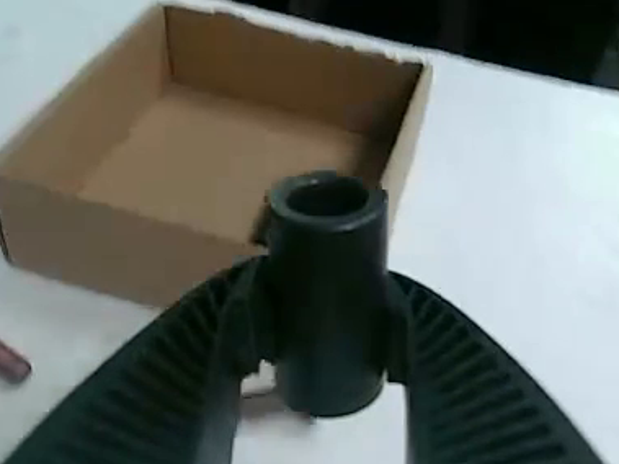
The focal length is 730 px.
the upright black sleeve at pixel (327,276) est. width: 2.2 centimeters
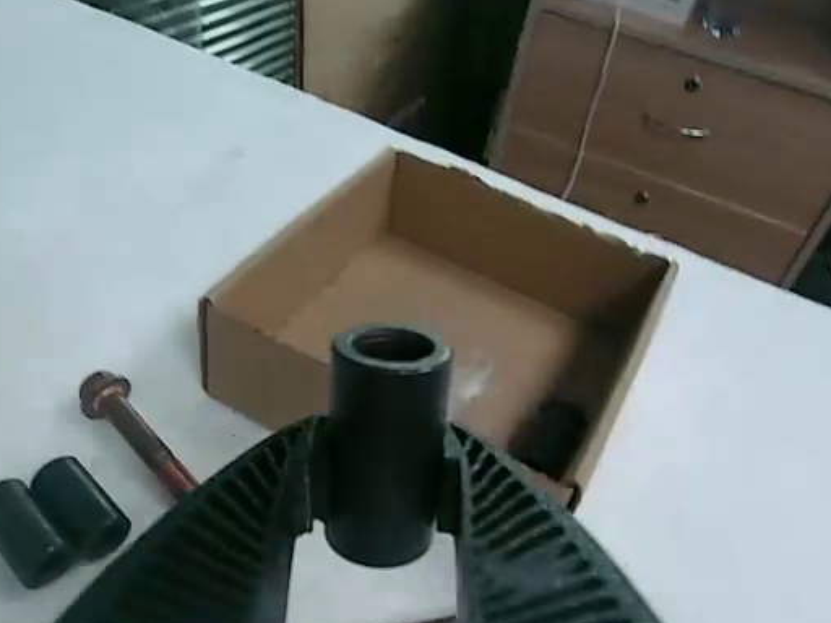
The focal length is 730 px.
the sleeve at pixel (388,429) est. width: 2.3 centimeters
